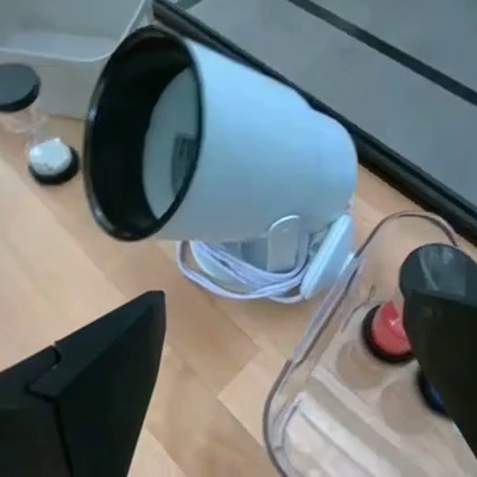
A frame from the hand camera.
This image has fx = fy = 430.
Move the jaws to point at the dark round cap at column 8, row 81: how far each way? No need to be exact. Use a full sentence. Aligning the claw with the dark round cap at column 8, row 81 in the tool frame takes 8 inches left and 2 inches up.
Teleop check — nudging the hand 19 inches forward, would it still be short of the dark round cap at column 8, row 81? No
